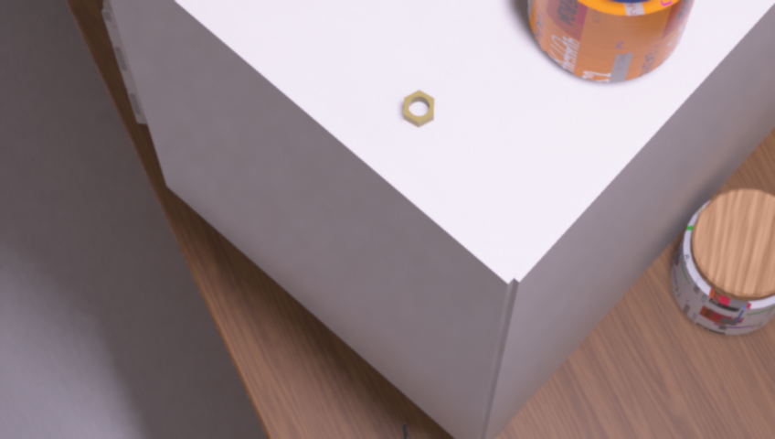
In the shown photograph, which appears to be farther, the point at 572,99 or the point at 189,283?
the point at 189,283

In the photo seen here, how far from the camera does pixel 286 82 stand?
1.102 metres

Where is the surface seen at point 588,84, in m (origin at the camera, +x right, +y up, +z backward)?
(0.106, 0.071, -1.102)

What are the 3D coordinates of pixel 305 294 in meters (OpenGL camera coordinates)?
(-0.058, -0.053, -1.476)

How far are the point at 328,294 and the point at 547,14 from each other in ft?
1.350

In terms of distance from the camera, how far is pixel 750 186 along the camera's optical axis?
154.5cm

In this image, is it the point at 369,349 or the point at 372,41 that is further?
the point at 369,349

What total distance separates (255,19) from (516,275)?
0.650 feet

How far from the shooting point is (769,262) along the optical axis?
1427 mm

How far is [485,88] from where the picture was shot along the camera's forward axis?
1.102 m

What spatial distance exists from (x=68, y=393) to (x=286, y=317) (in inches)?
26.36

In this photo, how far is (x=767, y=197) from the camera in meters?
1.441

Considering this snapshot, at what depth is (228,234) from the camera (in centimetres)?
151.6

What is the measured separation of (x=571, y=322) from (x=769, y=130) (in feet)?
0.899

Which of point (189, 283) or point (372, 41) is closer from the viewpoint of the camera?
point (372, 41)

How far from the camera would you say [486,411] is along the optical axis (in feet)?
4.470

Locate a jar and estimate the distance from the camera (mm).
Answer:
(728, 263), 1426 mm

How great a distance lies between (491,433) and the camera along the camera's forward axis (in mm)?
1444
